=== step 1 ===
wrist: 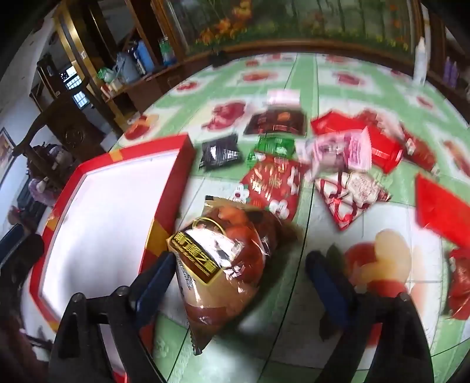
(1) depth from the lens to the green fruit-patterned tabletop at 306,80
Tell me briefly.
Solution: Roughly 28.7 cm.
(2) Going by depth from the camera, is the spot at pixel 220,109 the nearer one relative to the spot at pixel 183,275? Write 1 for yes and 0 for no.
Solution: 0
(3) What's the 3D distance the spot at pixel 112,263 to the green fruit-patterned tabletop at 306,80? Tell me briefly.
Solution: Roughly 42.9 cm.
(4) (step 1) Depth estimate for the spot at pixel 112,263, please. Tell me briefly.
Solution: Depth: 14.0 cm.
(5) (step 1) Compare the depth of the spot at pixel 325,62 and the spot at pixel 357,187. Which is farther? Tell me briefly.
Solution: It would be the spot at pixel 325,62.
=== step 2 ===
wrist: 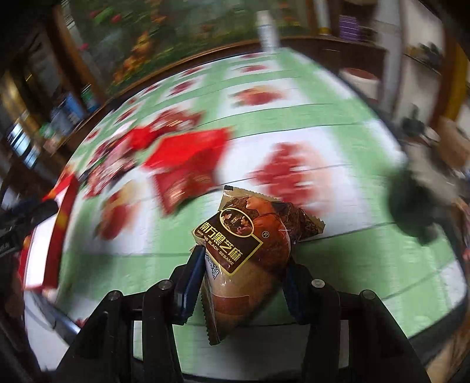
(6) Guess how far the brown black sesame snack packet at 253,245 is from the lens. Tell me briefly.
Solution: Approximately 9.5 cm.
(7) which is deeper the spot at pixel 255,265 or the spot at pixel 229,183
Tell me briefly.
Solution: The spot at pixel 229,183 lies farther out.
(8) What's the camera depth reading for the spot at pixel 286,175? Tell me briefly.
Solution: Somewhere near 16.7 cm.
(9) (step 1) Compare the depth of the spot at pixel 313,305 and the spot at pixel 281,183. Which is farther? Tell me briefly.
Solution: That's the spot at pixel 281,183.
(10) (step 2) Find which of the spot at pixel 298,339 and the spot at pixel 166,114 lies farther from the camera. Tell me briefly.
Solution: Looks like the spot at pixel 166,114.
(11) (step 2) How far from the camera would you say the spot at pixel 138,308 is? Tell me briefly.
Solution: Looks like 6.3 cm.
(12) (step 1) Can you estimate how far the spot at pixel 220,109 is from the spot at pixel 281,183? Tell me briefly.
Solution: Estimated: 19.8 cm.
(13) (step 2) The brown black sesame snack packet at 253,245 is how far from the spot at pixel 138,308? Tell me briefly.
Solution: That's roughly 6.8 cm.
